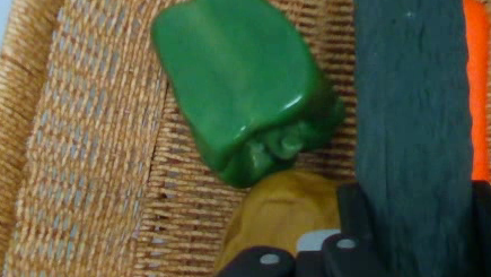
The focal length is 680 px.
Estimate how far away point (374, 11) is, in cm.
18.5
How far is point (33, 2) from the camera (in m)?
0.304
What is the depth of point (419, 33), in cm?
17.8
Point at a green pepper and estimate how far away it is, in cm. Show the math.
Pixel: (244, 83)
Endpoints: (181, 112), (307, 44)
Size in the image = sqrt((307 - 181)**2 + (112 - 44)**2) = 143 px
Actual size ~ 5.7 cm
Depth = focal length * actual size / size in the image = 680 * 5.7 / 143 = 27.1 cm
